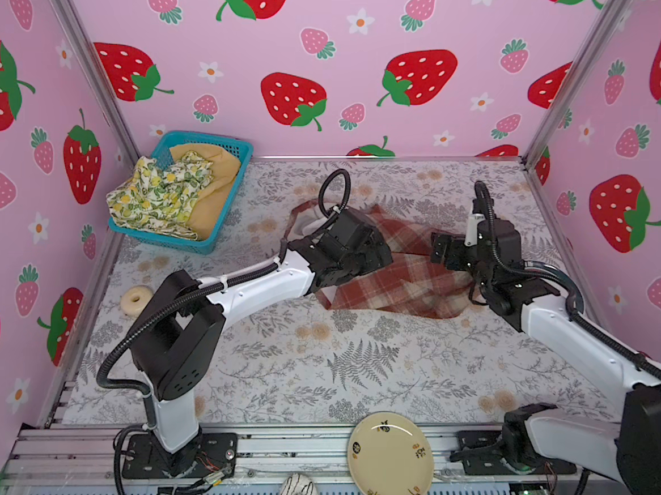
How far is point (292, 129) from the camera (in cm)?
119.2
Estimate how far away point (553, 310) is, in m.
0.573
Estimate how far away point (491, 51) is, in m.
1.025
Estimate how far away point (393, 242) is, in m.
0.984
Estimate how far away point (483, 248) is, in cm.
68.3
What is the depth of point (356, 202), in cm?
114.3
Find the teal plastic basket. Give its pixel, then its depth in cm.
(206, 244), 94.1 cm
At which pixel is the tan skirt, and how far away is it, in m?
(208, 213), 1.095 m
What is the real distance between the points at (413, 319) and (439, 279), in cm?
10.7
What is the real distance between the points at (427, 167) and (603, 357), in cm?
79.3
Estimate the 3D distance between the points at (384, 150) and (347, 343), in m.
0.607
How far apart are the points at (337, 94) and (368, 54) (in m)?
0.139
